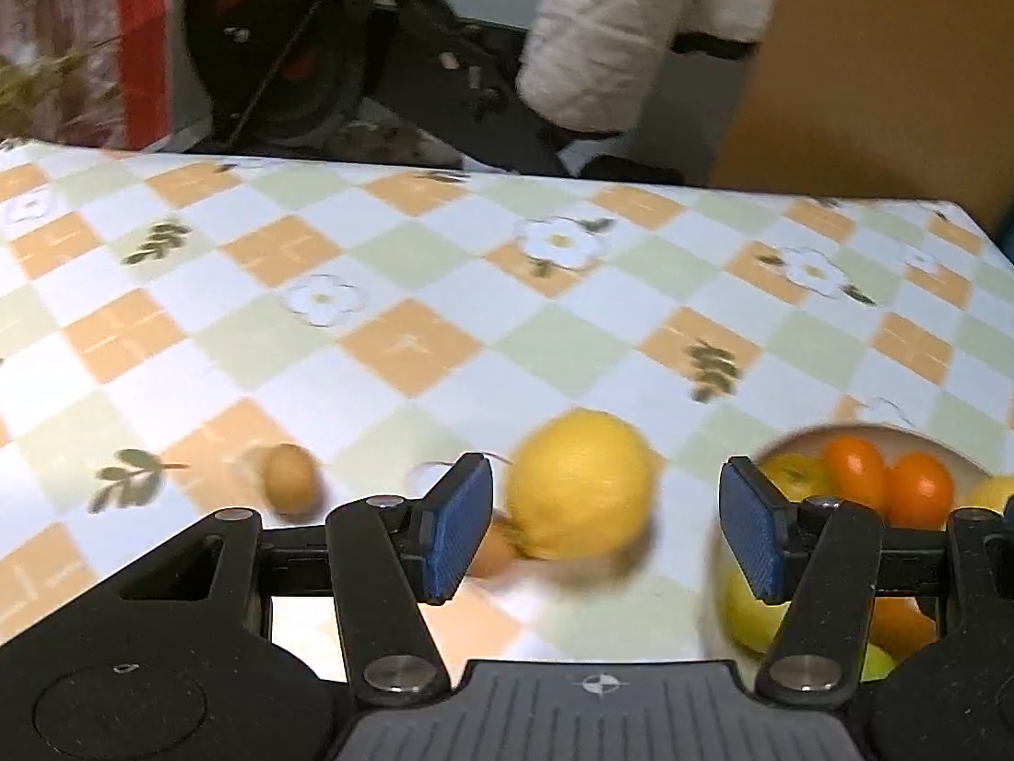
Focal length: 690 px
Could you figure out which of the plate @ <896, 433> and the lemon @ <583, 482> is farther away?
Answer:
The plate.
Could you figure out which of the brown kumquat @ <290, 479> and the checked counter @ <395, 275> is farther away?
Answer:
The checked counter.
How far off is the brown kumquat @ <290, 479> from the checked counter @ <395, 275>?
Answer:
159 mm.
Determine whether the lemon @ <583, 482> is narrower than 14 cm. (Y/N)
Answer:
Y.
